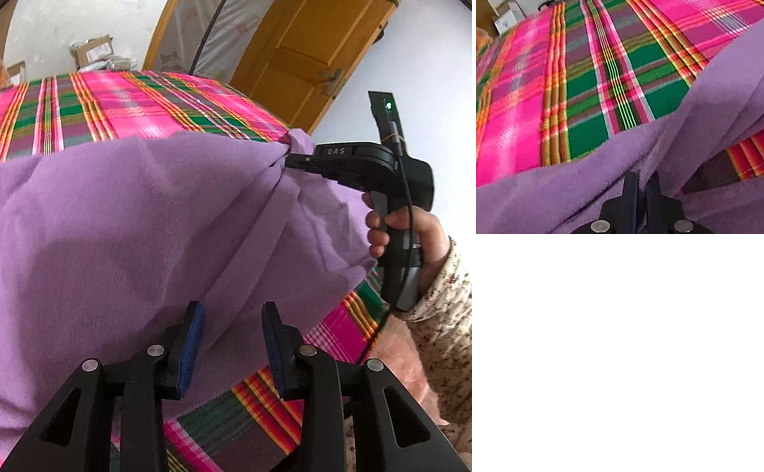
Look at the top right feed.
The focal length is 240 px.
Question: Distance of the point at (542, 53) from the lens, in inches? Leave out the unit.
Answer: 14

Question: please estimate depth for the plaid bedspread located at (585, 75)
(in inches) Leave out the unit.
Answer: 10

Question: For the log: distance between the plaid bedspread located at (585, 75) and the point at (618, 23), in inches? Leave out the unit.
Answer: 4

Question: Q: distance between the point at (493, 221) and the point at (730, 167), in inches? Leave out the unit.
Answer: 6

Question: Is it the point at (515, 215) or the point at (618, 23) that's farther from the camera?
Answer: point at (618, 23)

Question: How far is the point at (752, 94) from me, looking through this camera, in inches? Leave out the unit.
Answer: 5

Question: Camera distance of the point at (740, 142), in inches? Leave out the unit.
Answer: 6

